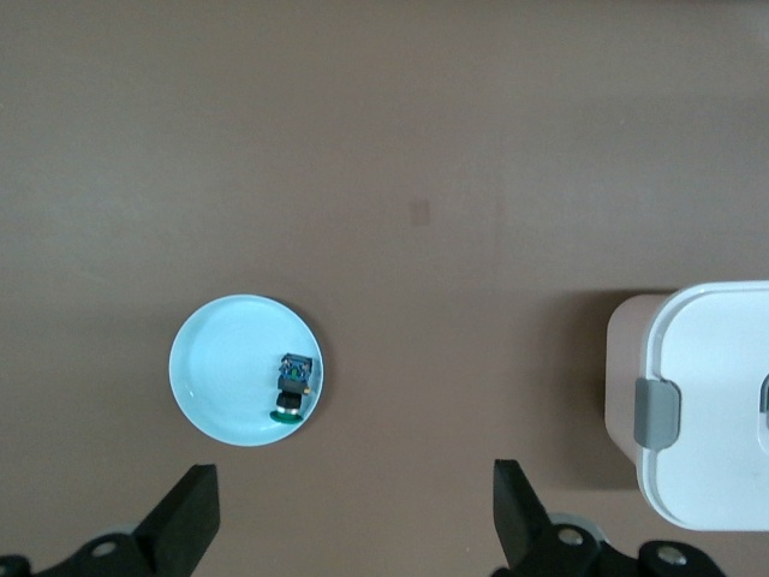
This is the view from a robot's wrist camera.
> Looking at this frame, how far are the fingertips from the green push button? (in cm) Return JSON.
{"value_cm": 39.7}
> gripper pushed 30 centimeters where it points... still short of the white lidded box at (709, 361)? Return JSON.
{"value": false}
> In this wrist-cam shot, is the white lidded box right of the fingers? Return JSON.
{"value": true}
